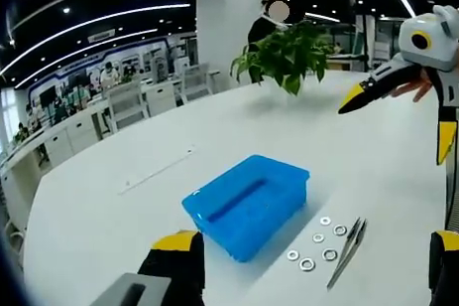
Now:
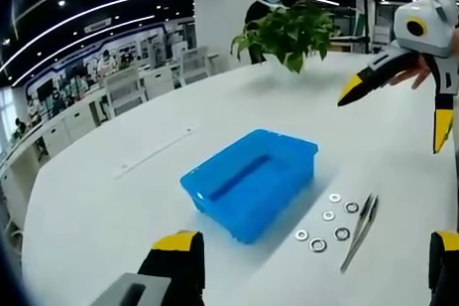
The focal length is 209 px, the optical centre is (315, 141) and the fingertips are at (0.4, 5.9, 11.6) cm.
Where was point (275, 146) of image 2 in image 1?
[270, 171]
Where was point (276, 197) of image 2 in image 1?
[270, 219]
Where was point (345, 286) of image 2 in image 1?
[334, 302]
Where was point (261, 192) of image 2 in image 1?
[256, 214]
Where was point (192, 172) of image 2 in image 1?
[193, 194]
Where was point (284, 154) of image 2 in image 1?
[278, 179]
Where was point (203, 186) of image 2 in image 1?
[203, 208]
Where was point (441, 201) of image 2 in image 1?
[430, 222]
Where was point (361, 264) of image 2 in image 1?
[349, 282]
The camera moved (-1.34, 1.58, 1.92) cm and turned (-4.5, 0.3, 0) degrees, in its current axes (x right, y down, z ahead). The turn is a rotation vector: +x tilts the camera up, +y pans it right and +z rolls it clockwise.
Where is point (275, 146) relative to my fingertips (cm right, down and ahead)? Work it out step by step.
Match in image 1: (270, 171)
Lens distortion: small
Without the rotation = (270, 171) rotated by (4.5, -0.3, 0) degrees = (269, 154)
Disparity in y = 154 - 146 = 8 px, too small to triangulate
Estimated depth ≈ 34.4 cm
Right of the camera = (x - centre x) × depth / focal length = (275 - 315) × 34.4 / 209 = -6.6 cm
Down from the camera = (y - centre y) × depth / focal length = (146 - 141) × 34.4 / 209 = 0.8 cm
Offset = (right, down, depth) - fingertips = (-6.6, 0.8, 34.4) - (0.4, 5.9, 11.6) = (-7.0, -5.1, 22.8) cm
Between the fingers? no
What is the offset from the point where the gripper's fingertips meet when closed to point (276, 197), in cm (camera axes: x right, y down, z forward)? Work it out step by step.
Match in image 1: (270, 219)
Lens distortion: small
Without the rotation = (270, 219) rotated by (4.5, -0.3, 0) degrees = (270, 201)
Disparity in x = 270 - 276 = -6 px, too small to triangulate
Estimated depth ≈ 23.9 cm
Right of the camera ≈ -4.6 cm
Down from the camera ≈ 6.6 cm
Offset = (right, down, depth) - fingertips = (-4.6, 6.6, 23.9) - (0.4, 5.9, 11.6) = (-5.0, 0.7, 12.3) cm
Between the fingers? no
